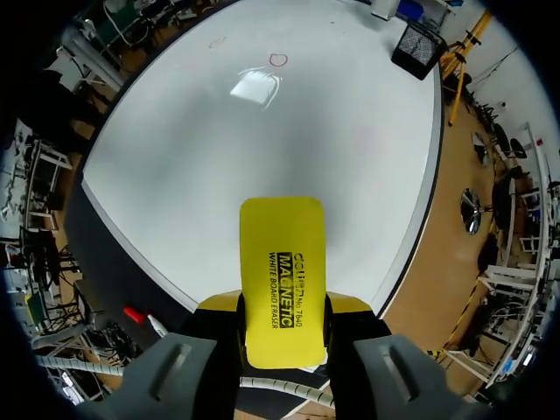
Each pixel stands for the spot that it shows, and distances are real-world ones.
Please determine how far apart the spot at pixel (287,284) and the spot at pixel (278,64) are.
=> about 11.1 inches
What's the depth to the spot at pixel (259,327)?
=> about 3.3 inches
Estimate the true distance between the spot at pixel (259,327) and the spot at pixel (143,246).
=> about 8.0 inches
